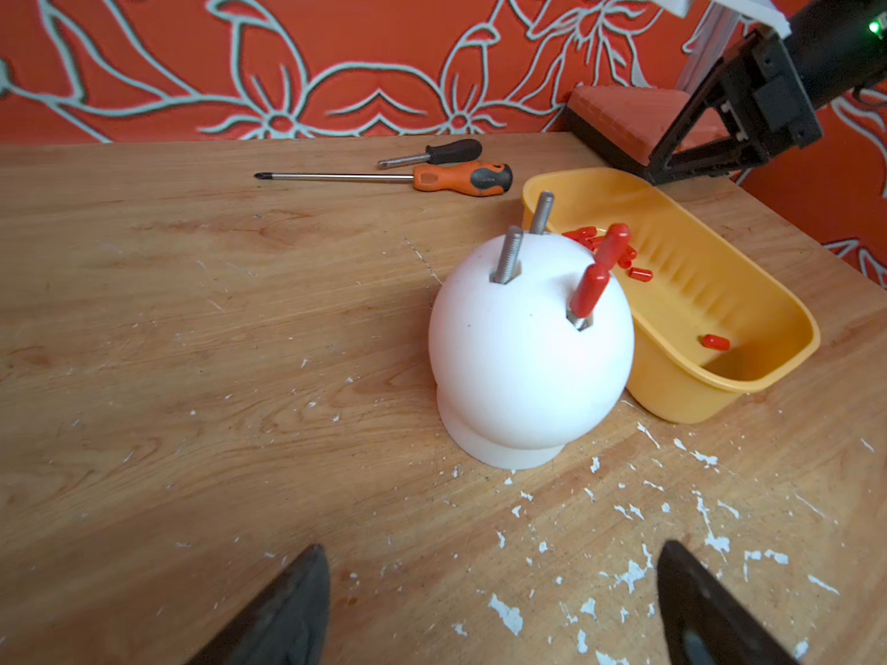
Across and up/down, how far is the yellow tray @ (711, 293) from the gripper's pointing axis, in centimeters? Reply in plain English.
The alignment correction needed for the yellow tray @ (711, 293) in the tool frame is 21.4 cm right and 4.7 cm down.
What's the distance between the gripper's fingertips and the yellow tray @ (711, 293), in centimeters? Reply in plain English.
From the end effector fingertips to the yellow tray @ (711, 293) it is 36.7 cm.
